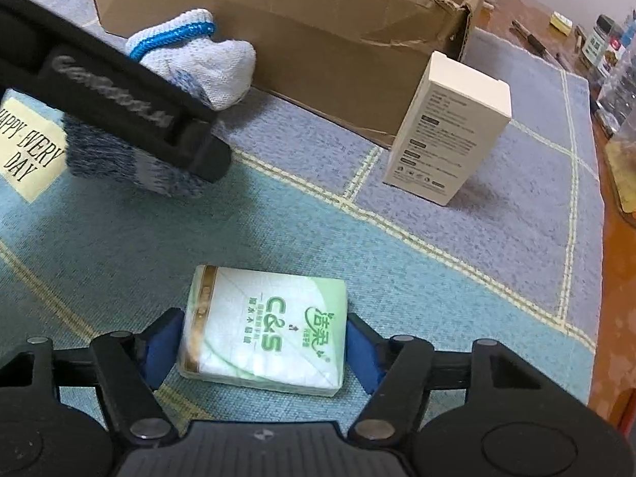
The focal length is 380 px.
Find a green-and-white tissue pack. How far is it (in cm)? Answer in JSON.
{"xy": [266, 334], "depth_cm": 12.8}
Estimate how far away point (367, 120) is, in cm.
21.1
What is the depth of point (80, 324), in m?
0.161
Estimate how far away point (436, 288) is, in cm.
17.4
